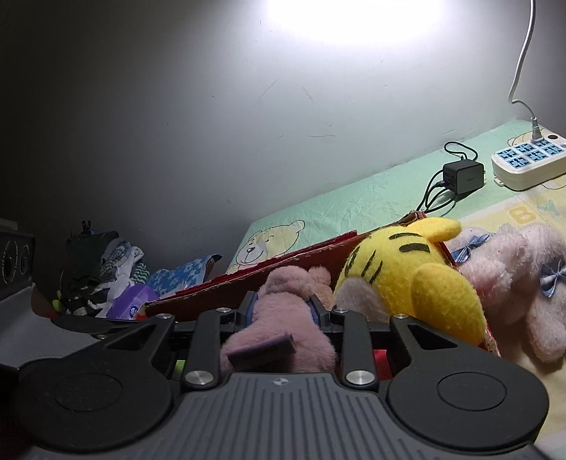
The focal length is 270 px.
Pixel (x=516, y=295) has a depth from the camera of 0.170 m.
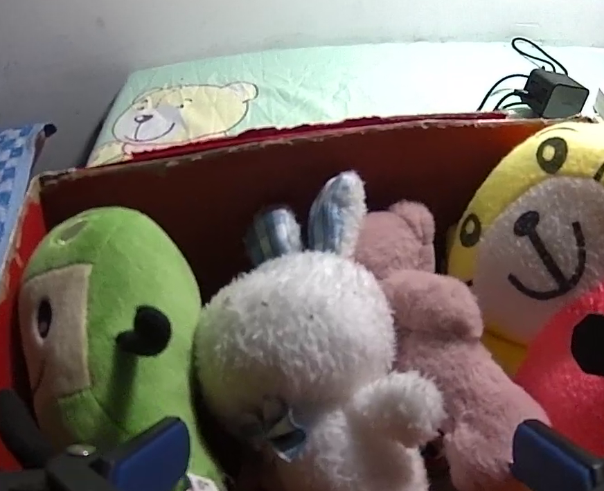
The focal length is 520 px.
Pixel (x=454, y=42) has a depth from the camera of 0.645 m.
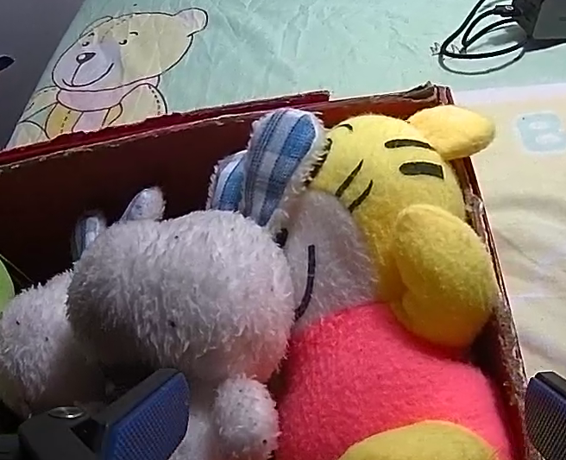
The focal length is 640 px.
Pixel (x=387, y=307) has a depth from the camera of 0.214 m.
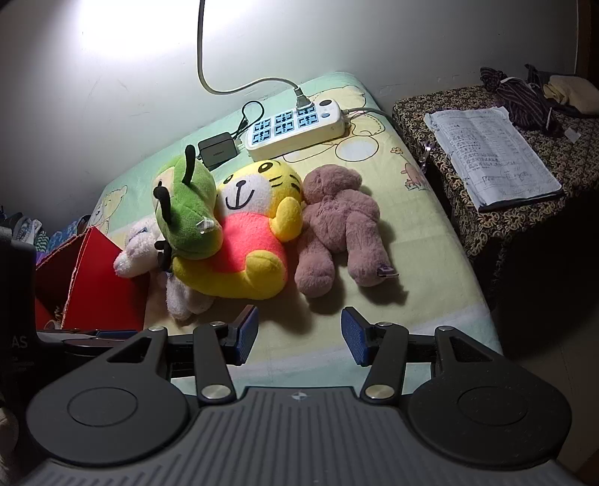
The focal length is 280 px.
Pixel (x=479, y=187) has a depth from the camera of 0.414 m.
